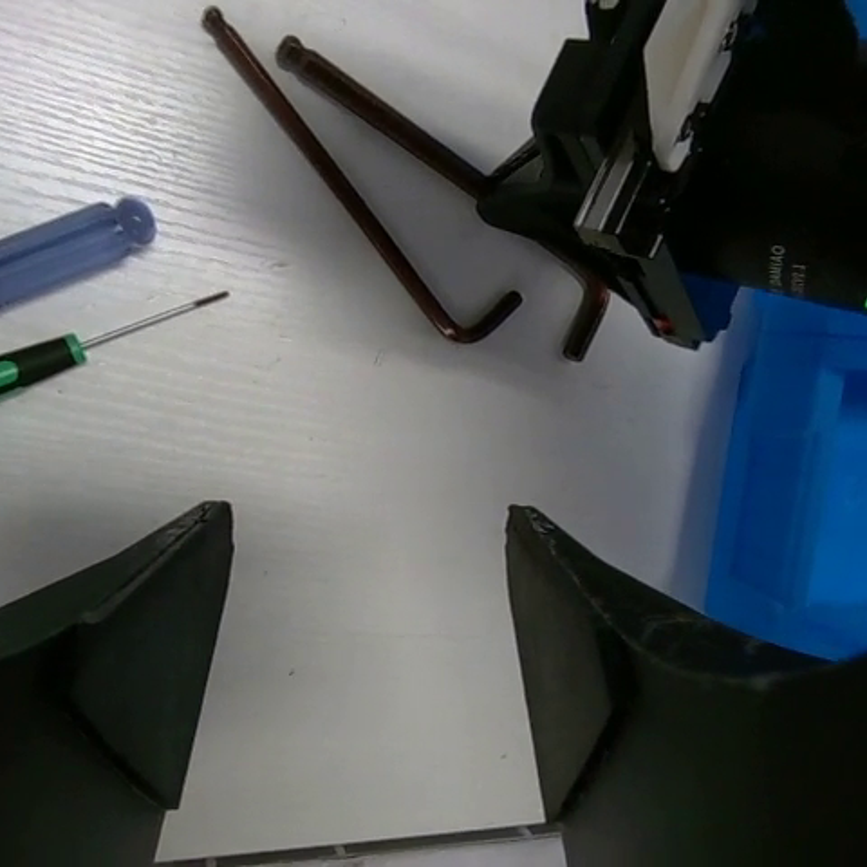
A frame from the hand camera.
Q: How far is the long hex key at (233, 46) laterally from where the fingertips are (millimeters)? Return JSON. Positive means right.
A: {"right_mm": -46}
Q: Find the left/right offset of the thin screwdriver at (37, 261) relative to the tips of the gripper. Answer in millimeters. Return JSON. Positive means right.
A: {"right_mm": -101}
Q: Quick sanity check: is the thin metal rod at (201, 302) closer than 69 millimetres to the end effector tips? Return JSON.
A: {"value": false}
